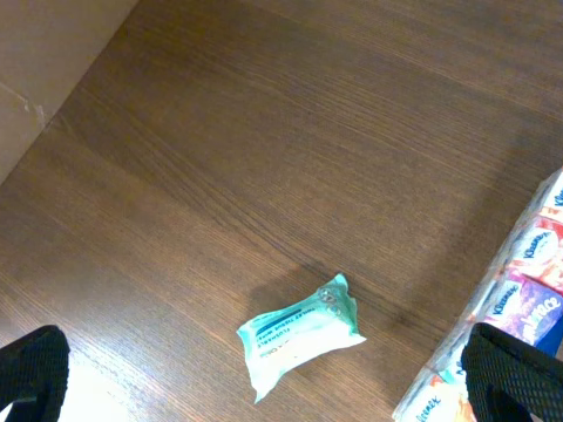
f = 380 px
Q1. Please report the distance between the lens and the spot at pixel column 209, row 199. Tell me briefly.
A1. Approximately 0.443 meters.

Q2. What's the range from the camera to the spot at pixel column 379, row 123? Tell me briefly.
A2. 0.431 meters, roughly.

Q3. in the picture how much farther away the spot at pixel column 122, row 42 is than the spot at pixel column 61, row 356
Answer in a sentence.
A3. That's about 0.457 meters.

